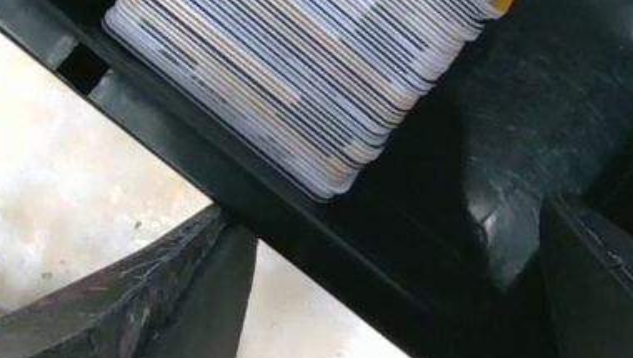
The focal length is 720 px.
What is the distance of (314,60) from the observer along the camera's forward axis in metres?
0.133

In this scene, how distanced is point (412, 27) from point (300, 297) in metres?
0.107

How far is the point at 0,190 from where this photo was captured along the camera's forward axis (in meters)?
0.214

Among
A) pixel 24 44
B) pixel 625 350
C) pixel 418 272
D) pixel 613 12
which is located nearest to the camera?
pixel 625 350

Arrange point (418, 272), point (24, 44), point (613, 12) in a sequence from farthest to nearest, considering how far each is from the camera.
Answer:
point (613, 12)
point (418, 272)
point (24, 44)

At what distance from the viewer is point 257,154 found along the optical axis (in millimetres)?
135

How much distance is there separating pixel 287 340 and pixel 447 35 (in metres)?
0.118

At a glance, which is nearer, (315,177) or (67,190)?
(315,177)

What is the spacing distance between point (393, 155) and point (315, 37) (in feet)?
0.267

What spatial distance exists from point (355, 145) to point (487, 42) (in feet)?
0.280

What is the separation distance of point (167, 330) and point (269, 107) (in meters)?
0.049

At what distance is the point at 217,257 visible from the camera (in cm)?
12.3

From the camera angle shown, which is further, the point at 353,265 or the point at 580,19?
the point at 580,19

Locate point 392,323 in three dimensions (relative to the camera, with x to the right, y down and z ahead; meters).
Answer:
(0.014, 0.026, 0.133)

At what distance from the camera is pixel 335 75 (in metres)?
0.133

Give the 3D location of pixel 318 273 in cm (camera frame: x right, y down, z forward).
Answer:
(0.1, 1.7, 13.2)

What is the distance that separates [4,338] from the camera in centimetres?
8.4

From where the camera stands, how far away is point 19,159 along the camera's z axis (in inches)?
8.36

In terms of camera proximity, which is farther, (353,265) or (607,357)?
(353,265)

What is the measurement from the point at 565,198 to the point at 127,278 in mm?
79

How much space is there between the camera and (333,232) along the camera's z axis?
132 mm

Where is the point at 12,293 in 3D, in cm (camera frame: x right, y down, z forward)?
(-8.4, 3.1, 21.9)

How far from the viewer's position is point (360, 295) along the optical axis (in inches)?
5.22
